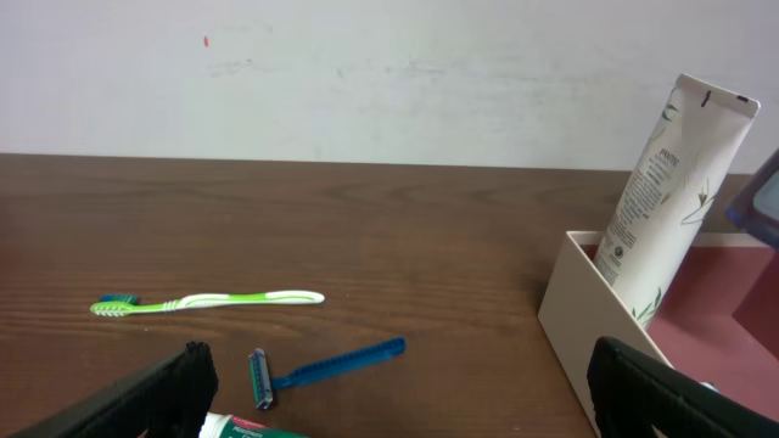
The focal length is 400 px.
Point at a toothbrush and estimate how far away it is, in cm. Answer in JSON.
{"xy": [119, 304], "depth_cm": 32.9}
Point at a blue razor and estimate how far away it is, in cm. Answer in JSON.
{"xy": [336, 365], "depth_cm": 29.4}
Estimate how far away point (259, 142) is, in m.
0.60
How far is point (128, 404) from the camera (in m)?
0.06
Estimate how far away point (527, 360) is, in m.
0.31
